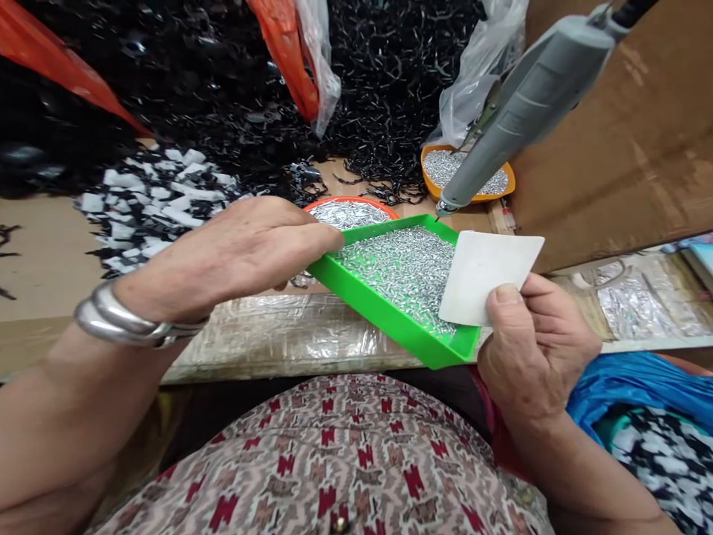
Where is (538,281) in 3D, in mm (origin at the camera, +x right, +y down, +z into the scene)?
(120, 13, 139)

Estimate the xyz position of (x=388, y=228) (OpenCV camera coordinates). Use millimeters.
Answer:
(40, -63, 281)

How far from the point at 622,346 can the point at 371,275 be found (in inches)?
16.26

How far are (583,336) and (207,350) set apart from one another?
35.7 cm

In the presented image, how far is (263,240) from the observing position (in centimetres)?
12.2

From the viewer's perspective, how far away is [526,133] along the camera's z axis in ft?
0.46

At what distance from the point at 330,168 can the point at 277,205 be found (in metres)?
0.33

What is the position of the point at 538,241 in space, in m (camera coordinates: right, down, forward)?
(0.116, -0.022, 0.133)

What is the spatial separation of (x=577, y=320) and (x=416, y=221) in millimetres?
247

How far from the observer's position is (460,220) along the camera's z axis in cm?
37.4

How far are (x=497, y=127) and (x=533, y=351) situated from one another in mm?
194

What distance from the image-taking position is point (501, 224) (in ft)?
1.16

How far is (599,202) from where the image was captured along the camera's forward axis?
218 mm

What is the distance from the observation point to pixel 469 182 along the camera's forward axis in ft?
0.65

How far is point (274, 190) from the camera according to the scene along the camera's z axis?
0.36 meters

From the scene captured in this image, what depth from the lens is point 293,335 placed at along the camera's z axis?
0.982 ft

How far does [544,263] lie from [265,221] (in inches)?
13.71

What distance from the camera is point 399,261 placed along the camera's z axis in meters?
0.23
